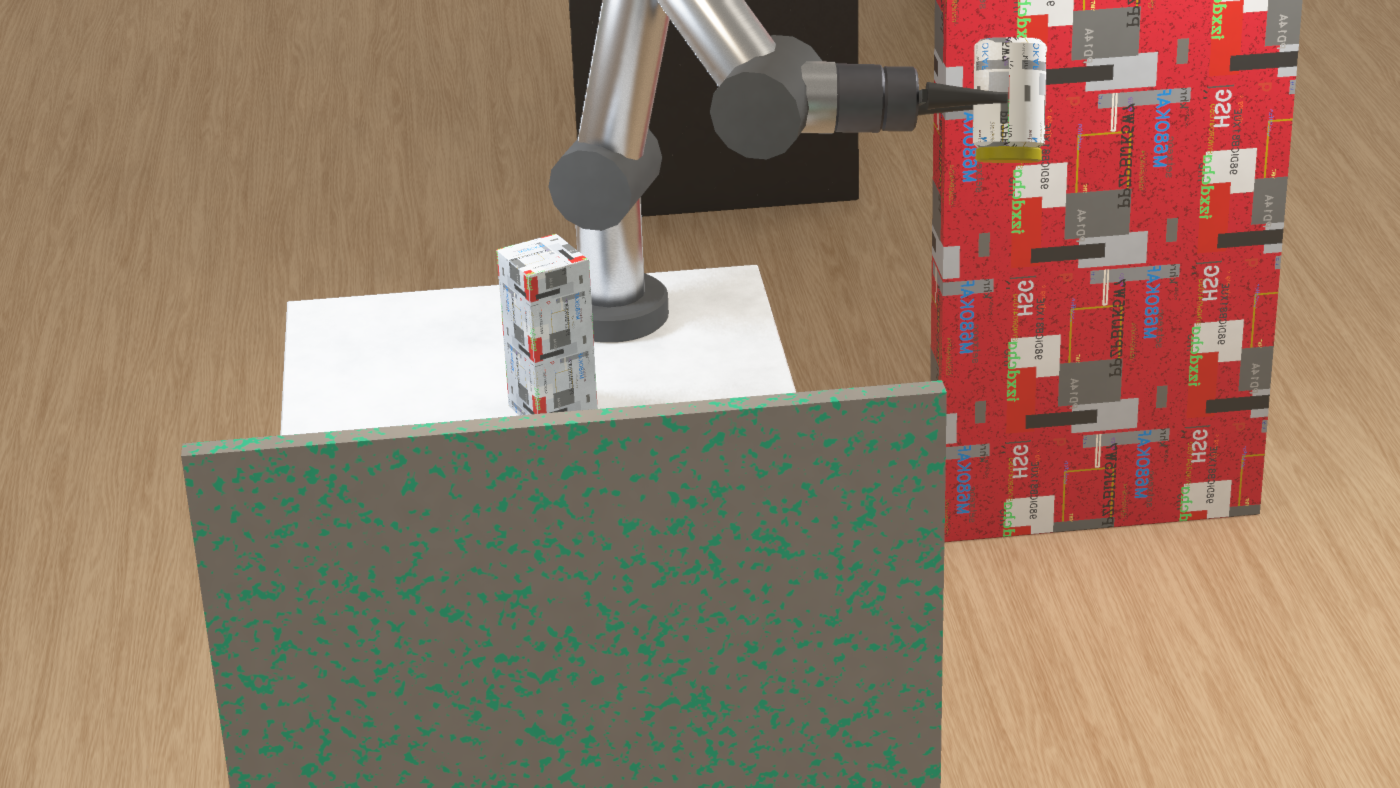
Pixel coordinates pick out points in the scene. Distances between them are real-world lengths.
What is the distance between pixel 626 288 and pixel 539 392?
10.24 inches

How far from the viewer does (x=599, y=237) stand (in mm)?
3101

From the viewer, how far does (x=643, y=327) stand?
3138 millimetres

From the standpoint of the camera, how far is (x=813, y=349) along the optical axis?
4.800 metres

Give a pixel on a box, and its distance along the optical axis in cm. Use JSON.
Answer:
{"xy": [547, 327], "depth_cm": 289.6}

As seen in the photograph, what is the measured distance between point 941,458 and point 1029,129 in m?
0.820

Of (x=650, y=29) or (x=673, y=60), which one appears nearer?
(x=650, y=29)

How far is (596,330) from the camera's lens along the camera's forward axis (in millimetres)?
3130

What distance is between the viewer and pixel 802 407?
2.104 meters

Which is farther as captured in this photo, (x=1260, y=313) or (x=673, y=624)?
(x=1260, y=313)

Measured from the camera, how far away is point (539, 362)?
114.57 inches

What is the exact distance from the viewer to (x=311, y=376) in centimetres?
308.9

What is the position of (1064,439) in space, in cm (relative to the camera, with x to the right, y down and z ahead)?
(57.1, 7.1, 414.3)

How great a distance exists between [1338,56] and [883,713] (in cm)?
403.8

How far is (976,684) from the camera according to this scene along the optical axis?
3872mm

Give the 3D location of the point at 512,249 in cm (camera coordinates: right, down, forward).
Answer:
(-20.7, -15.9, 291.4)

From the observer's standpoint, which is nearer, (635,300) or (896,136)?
(635,300)

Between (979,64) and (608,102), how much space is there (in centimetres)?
42.9
